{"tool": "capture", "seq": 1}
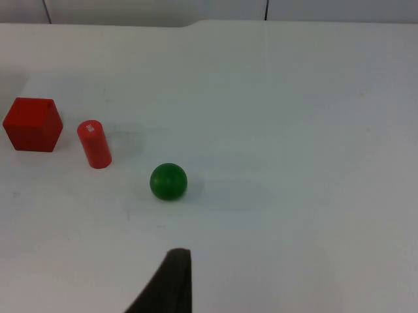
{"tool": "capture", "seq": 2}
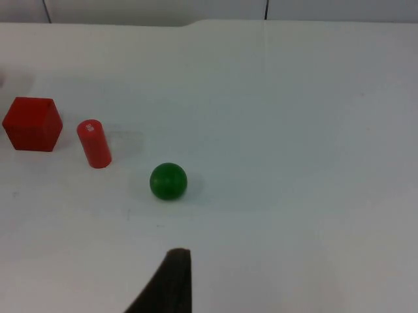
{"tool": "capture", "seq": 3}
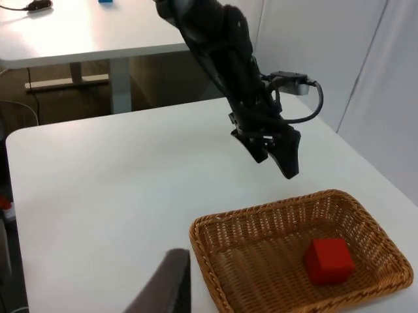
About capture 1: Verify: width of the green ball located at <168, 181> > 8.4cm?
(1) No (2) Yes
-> 1
